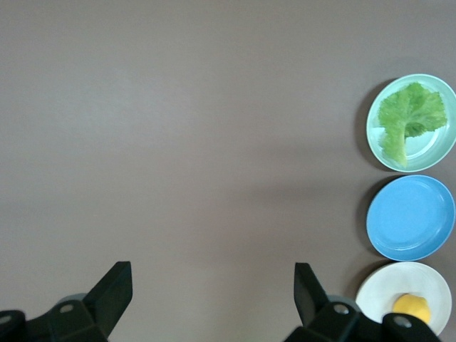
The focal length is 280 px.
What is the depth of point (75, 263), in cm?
61.1
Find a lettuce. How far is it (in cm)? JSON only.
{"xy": [412, 112], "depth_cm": 56.3}
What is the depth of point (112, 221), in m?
0.597
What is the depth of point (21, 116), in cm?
55.0
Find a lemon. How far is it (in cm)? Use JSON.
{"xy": [410, 304], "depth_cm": 62.3}
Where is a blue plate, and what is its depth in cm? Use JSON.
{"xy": [410, 213], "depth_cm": 61.5}
